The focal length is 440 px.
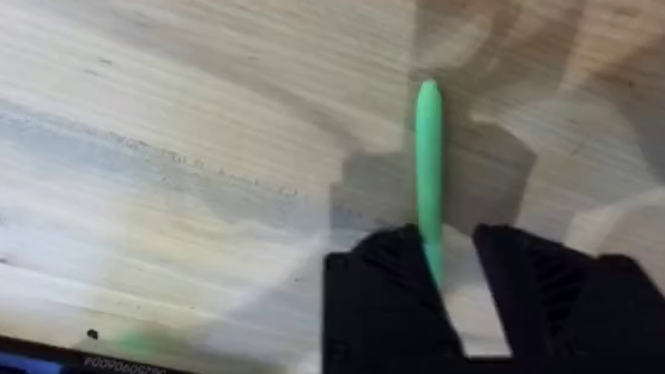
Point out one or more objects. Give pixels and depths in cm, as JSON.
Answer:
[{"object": "pen", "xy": [429, 152], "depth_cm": 17.2}]

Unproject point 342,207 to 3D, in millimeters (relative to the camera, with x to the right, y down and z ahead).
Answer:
(4, 9, 195)

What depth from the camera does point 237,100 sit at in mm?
167

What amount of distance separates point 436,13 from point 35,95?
14.9 centimetres

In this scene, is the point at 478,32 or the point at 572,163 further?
the point at 572,163

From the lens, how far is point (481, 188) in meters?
0.190

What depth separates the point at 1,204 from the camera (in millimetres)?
195

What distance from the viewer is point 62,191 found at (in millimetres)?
191

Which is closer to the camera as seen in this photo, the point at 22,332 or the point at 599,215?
the point at 599,215

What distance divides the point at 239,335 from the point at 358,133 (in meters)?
0.141

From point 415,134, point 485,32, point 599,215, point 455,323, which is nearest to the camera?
point 485,32

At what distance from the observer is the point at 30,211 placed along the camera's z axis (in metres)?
0.197

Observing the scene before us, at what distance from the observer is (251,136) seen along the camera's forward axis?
6.92 inches

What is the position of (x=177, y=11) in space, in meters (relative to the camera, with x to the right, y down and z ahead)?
(-0.052, -0.059, 0.150)

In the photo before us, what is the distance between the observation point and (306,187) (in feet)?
0.621

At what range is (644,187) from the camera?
0.621 ft

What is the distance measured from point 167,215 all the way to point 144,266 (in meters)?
0.036

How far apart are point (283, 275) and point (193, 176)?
2.66 inches
